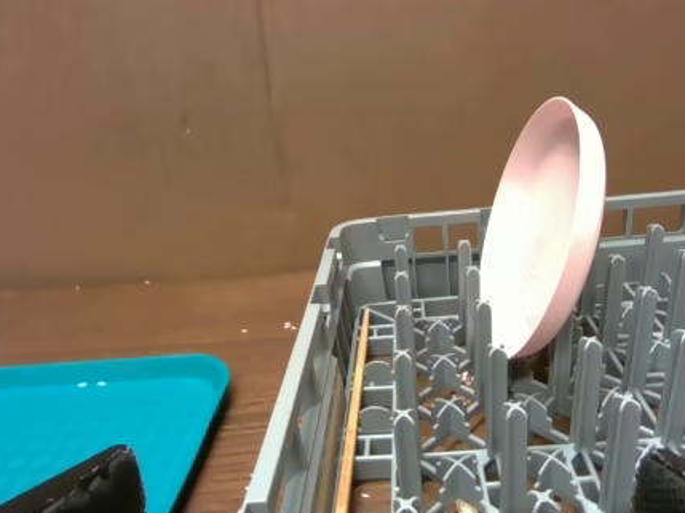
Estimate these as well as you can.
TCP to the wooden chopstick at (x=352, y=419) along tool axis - 21.0 centimeters
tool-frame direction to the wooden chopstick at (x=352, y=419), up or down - down
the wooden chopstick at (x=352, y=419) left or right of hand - left
